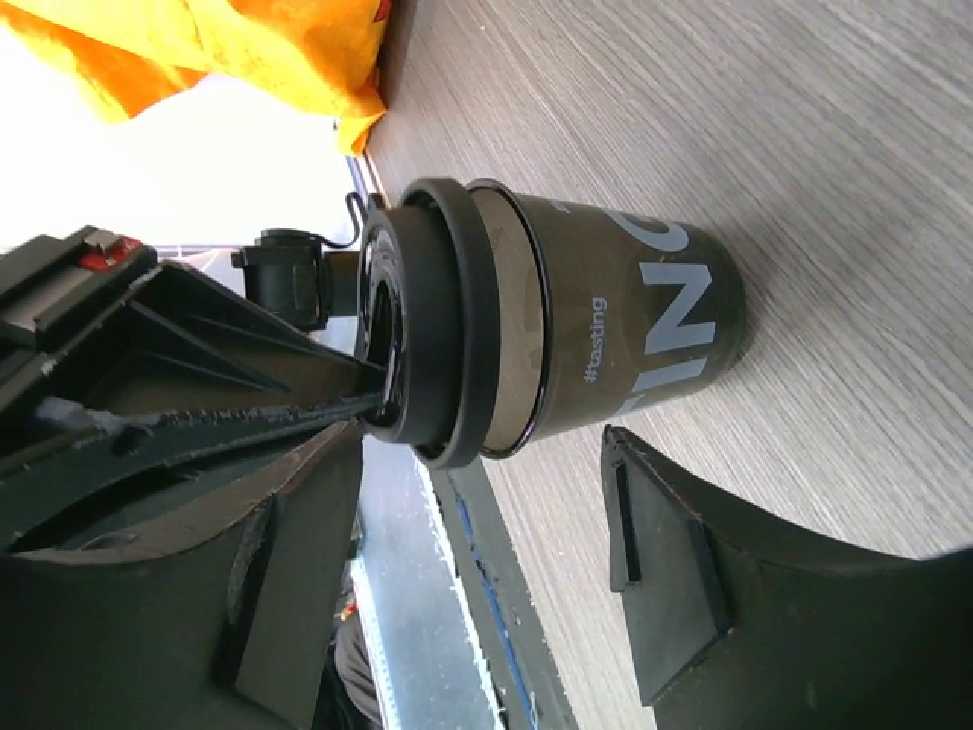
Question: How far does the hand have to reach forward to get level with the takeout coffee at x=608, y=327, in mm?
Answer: 35 mm

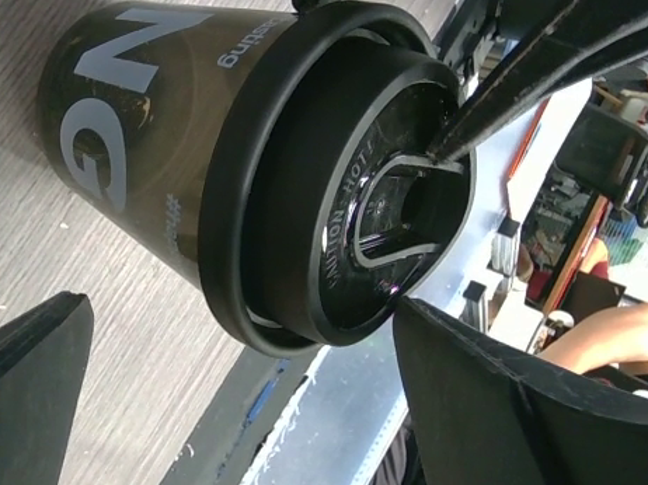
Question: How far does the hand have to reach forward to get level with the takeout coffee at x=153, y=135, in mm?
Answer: 14 mm

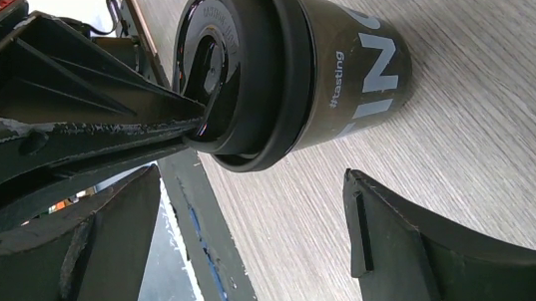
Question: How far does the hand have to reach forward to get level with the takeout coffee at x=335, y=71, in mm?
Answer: 39 mm

